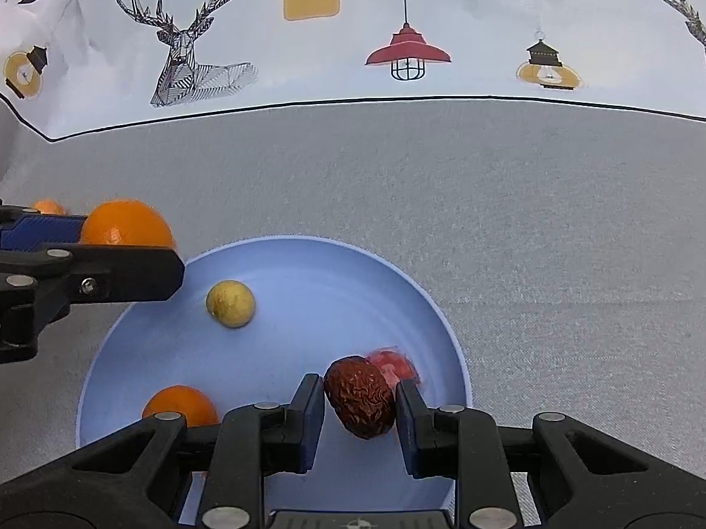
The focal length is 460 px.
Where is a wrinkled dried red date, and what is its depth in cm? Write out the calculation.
Pixel: (359, 393)
Edge pixels: (341, 358), (379, 434)
Size in the image = √((379 - 341)² + (434 - 358)²) = 85 px
Physical size ≈ 2.8 cm
Depth = focal length × physical size / size in the image = 460 × 2.8 / 85 = 15.2 cm
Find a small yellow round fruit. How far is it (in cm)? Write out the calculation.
Pixel: (231, 303)
Edge pixels: (214, 286), (249, 321)
Size in the image = √((249 - 214)² + (321 - 286)²) = 49 px
Physical size ≈ 2.8 cm
Depth = focal length × physical size / size in the image = 460 × 2.8 / 49 = 26.3 cm
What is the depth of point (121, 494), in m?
0.058
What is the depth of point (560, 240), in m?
0.268
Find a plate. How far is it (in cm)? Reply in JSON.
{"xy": [332, 300], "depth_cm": 25.1}
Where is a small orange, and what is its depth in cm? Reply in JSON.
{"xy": [181, 399], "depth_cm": 19.6}
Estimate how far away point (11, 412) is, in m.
0.231
